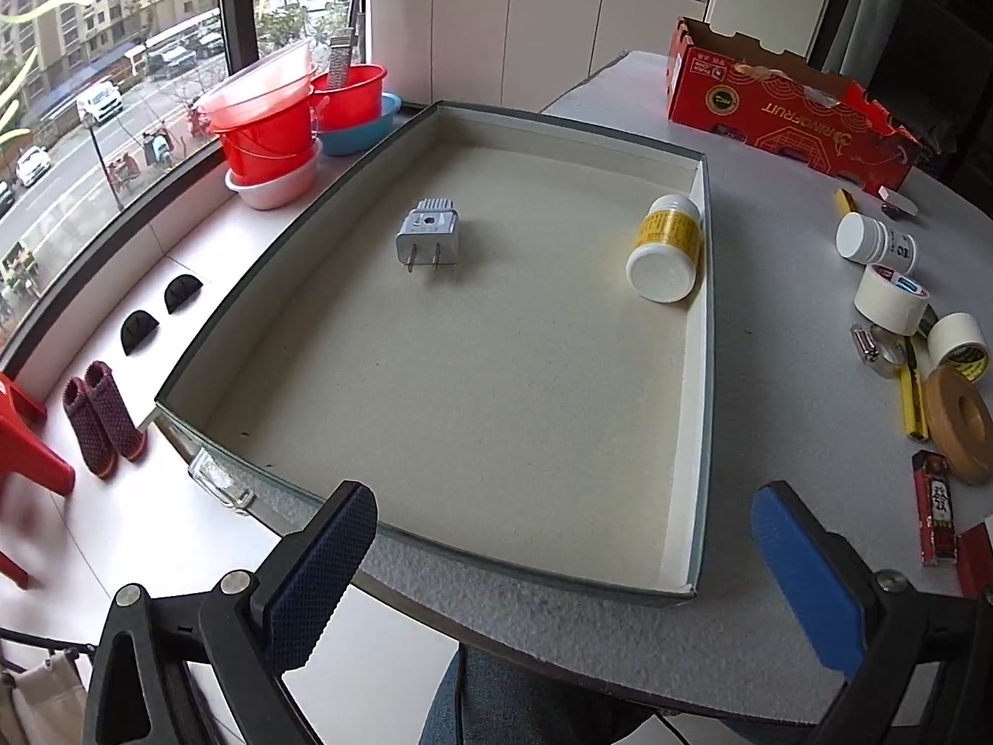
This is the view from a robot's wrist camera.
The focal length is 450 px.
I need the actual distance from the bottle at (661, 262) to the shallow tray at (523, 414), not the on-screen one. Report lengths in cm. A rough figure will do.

10

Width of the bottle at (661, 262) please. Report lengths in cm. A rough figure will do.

3

